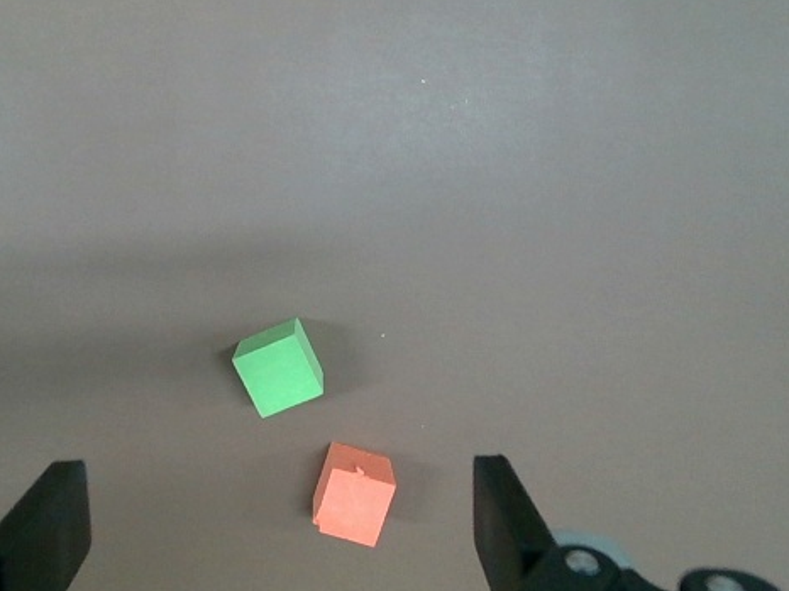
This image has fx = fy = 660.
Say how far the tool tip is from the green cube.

Around 16.2 inches.

